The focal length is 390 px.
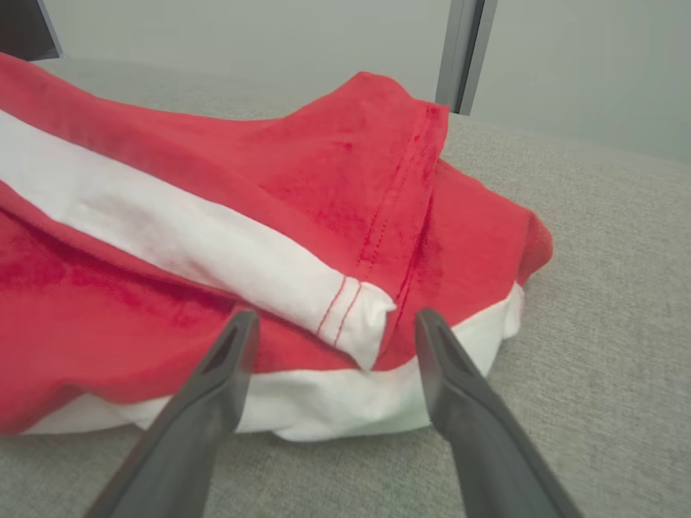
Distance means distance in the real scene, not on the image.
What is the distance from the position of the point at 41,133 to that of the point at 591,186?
29.7 cm

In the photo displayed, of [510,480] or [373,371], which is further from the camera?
[373,371]

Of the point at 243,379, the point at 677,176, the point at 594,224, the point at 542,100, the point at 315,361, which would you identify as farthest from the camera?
the point at 542,100

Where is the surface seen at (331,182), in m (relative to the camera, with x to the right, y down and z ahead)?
(-0.006, -0.030, 0.156)

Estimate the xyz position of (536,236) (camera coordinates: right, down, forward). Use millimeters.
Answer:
(69, -8, 142)

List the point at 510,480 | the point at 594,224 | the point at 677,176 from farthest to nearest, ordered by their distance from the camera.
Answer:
the point at 677,176 → the point at 594,224 → the point at 510,480

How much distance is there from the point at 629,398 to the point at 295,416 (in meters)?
0.115

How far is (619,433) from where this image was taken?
124 millimetres

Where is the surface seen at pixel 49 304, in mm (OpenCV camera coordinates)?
(-109, 17, 136)

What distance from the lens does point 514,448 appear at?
0.214ft

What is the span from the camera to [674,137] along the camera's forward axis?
564 mm

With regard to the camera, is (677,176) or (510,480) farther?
(677,176)

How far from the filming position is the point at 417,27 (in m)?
0.632

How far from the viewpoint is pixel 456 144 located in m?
0.288

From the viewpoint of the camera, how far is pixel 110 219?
141mm

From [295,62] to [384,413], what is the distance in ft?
2.547

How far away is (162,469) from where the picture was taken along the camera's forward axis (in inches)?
2.25

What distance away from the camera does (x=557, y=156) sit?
0.286 metres

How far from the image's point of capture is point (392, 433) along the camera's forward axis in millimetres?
121

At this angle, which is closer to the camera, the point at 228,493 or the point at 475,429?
the point at 475,429

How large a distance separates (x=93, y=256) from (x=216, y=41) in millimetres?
792

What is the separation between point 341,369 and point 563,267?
0.427 ft

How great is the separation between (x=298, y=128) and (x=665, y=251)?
7.66 inches
